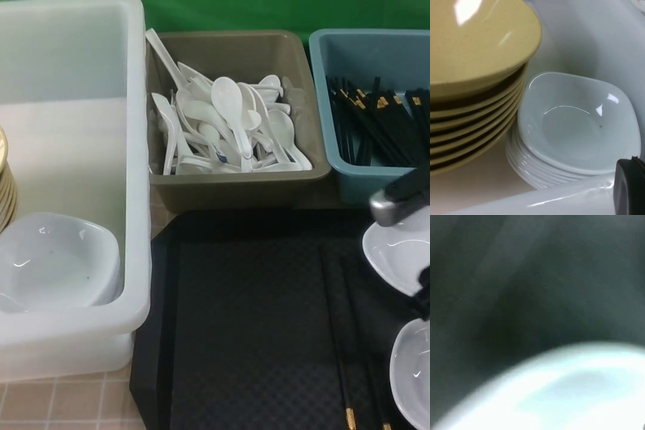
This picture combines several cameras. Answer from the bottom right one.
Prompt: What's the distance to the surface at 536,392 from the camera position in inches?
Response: Its depth is about 6.7 inches.

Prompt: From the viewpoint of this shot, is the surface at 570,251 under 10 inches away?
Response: Yes.

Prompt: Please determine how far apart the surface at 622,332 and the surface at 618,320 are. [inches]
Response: It comes to 0.2 inches.

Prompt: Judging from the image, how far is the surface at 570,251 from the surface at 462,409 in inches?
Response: About 2.8 inches.

